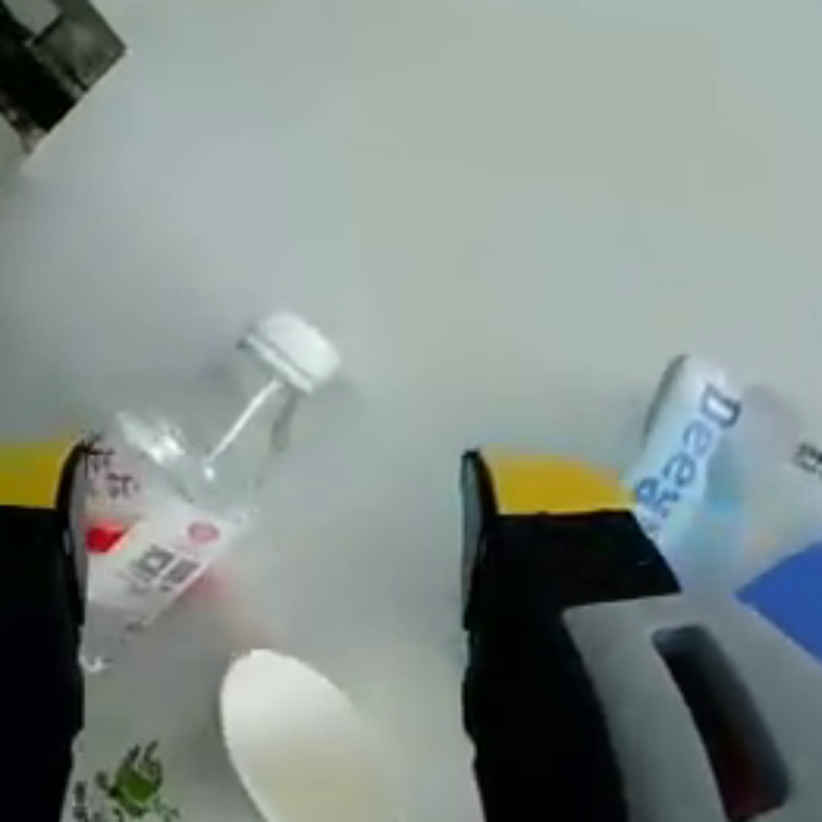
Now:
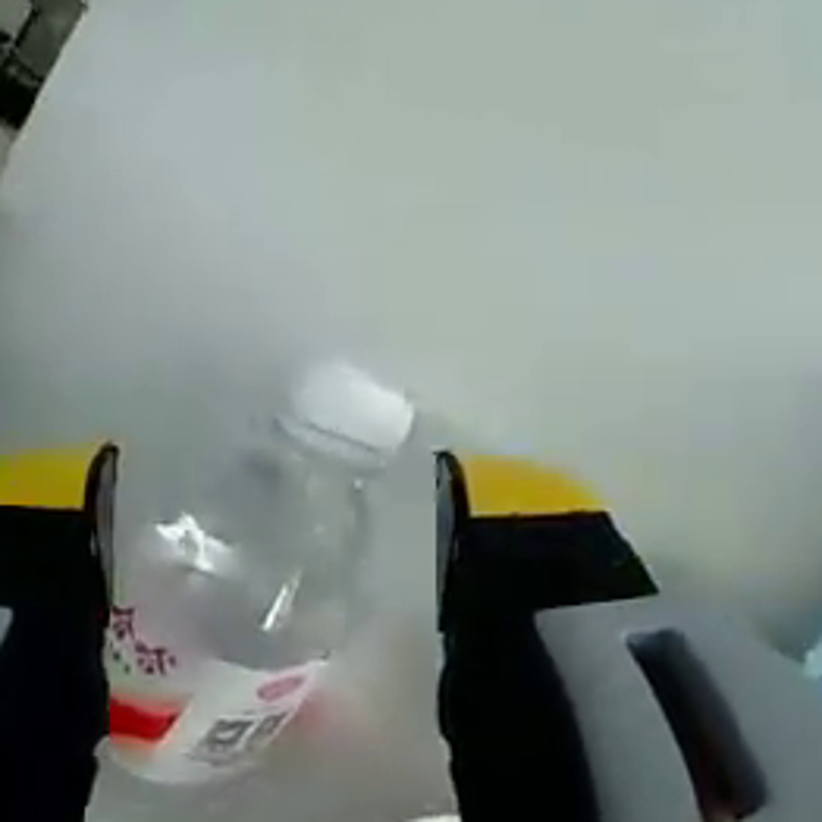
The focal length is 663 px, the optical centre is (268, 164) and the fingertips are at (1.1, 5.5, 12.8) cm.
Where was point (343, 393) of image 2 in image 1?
[292, 331]
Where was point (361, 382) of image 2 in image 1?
[304, 326]
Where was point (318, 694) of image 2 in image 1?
[222, 566]
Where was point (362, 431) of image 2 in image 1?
[302, 360]
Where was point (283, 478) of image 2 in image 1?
[238, 384]
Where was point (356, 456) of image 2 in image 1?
[294, 377]
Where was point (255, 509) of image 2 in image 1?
[217, 400]
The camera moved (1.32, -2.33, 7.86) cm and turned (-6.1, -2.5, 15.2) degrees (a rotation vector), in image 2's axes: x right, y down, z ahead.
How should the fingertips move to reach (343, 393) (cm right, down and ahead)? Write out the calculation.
Same point in image 1: (292, 331)
Lens distortion: small
Corrected for the turn = (292, 331) rotated by (6.1, 2.5, -15.2) degrees = (353, 243)
Disparity in y = 243 - 393 = -150 px
Pixels from centre = 243 - 164 = 79 px
Depth = (focal length · move down - pixels from centre · move ahead) / disparity = (663 · (-2.33) - 79 · 7.86) / (-150) = (-1544.79 - 620.94) / (-150) = -2165.73 / (-150) = 14.4 cm
Right of the camera ≈ 1.7 cm
Down from the camera ≈ 5.2 cm
Offset = (right, down, depth) - fingertips = (1.7, 5.2, 14.4) - (1.1, 5.5, 12.8) = (0.6, -0.3, 1.6) cm
Between the fingers? no
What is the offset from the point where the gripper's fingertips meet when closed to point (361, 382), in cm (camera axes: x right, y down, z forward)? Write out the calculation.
Same point in image 1: (304, 326)
Lens distortion: small
Corrected for the turn = (304, 326) rotated by (6.1, 2.5, -15.2) degrees = (363, 236)
Disparity in y = 236 - 382 = -146 px
Pixels from centre = 236 - 164 = 72 px
Depth = (focal length · move down - pixels from centre · move ahead) / disparity = (663 · (-2.33) - 72 · 7.86) / (-146) = (-1544.79 - 565.92) / (-146) = -2110.71 / (-146) = 14.5 cm
Right of the camera ≈ 2.1 cm
Down from the camera ≈ 5.0 cm
Offset = (right, down, depth) - fingertips = (2.1, 5.0, 14.5) - (1.1, 5.5, 12.8) = (1.0, -0.5, 1.7) cm
Between the fingers? no
